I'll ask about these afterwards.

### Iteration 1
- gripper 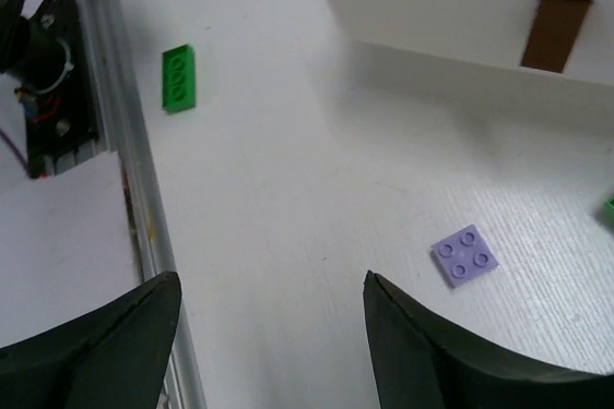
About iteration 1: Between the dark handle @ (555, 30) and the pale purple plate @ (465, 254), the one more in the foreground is the dark handle.

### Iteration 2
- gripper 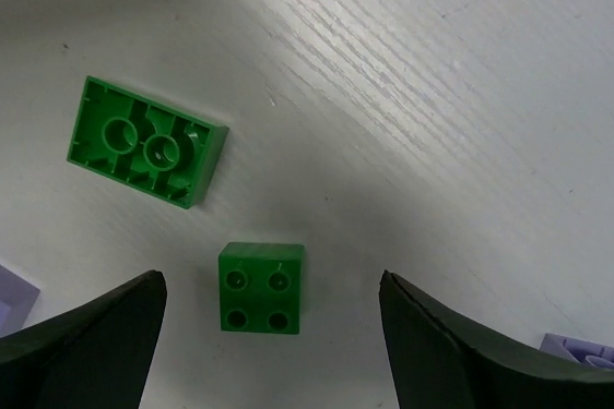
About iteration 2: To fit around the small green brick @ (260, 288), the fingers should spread 3.1 cm.
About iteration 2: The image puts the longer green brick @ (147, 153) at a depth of 15.1 cm.
